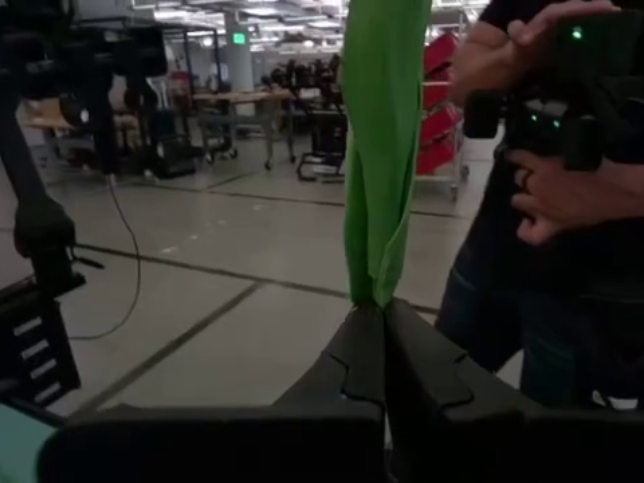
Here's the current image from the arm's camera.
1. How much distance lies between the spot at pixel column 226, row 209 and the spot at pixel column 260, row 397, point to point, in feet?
8.6 feet.
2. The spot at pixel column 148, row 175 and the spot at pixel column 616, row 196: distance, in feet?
18.4 feet.
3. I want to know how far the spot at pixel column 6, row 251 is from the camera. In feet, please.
11.0 feet.
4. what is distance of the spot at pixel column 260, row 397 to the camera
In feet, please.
5.7 feet.
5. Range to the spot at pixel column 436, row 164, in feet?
12.6 feet.
